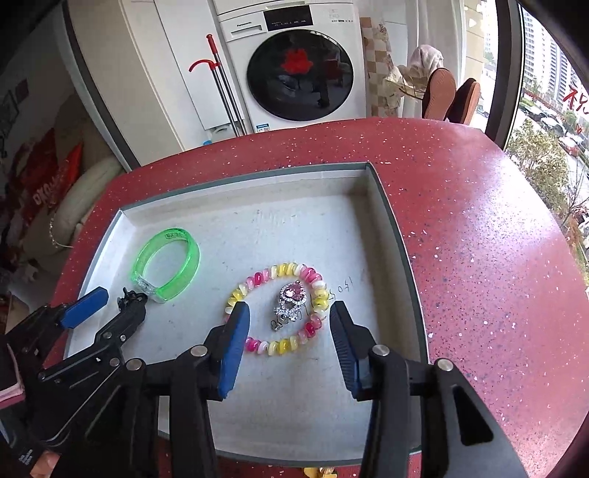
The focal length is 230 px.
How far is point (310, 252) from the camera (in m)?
0.175
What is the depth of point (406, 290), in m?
0.119
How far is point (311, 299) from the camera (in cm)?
15.1
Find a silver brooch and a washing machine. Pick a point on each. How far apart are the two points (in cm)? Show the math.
Silver brooch: at (293, 294), depth ≈ 14.9 cm
Washing machine: at (297, 59), depth ≈ 73.6 cm
Gap in the image plane ≈ 88.5 cm
Depth gap = 73.6 − 14.9 = 58.7 cm
Total distance = √(gap in the image plane² + depth gap²) = √(88.5² + 58.7²) = 106.2 cm
